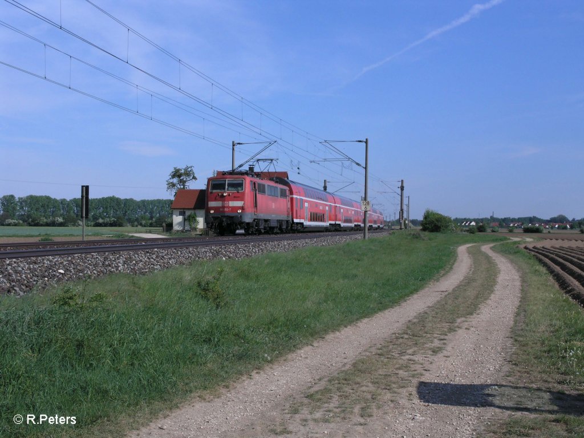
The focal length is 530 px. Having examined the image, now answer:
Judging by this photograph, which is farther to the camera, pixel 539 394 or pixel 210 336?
pixel 210 336

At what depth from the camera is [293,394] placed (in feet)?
20.2

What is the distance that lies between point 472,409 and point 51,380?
4.49 m

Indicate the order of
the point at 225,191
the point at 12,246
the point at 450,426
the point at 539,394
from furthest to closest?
1. the point at 225,191
2. the point at 12,246
3. the point at 539,394
4. the point at 450,426

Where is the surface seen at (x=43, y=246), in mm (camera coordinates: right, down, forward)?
(-8403, 914, 17828)

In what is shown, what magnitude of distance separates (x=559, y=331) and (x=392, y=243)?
29.6m

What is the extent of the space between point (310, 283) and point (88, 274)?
233 inches

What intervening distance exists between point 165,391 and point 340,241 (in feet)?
95.9

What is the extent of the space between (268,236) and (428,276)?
12.0m

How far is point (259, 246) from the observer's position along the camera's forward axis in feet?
69.9

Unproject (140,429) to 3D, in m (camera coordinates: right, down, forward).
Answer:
(-1.43, 2.00, 5.00)

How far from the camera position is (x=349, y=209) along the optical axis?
62.7 meters

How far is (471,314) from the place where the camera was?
11891mm

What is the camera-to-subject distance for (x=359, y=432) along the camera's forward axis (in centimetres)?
497

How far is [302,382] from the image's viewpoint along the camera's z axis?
6660 millimetres

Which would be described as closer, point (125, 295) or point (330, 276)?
point (125, 295)

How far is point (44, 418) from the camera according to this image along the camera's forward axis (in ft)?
16.5

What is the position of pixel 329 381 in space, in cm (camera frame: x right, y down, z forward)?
(48, 205, 665)

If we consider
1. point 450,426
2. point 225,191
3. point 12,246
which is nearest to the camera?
point 450,426

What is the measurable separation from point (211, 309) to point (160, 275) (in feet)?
8.46

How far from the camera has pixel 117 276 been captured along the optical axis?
11.5m

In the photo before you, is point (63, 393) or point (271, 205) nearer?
point (63, 393)

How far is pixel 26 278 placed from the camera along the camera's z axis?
1016 cm
